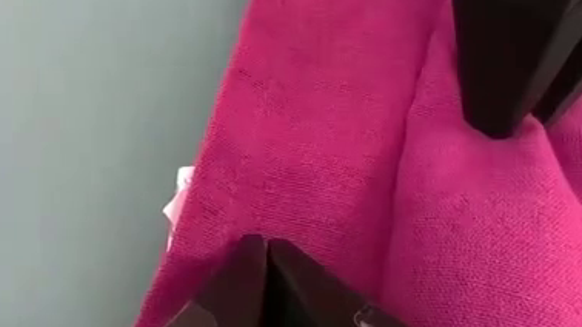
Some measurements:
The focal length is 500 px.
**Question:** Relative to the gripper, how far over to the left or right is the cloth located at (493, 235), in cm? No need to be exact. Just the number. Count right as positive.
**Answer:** 4

